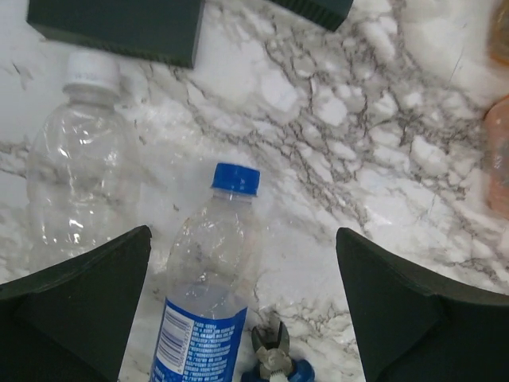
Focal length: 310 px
Considering only the image's vertical axis, the way the blue-labelled bottle at pixel (215, 254) lies from the orange bottle at pixel (497, 117) is down.
Since the orange bottle at pixel (497, 117) won't move, the blue-labelled bottle at pixel (215, 254) must go to the right in the image to meet it.
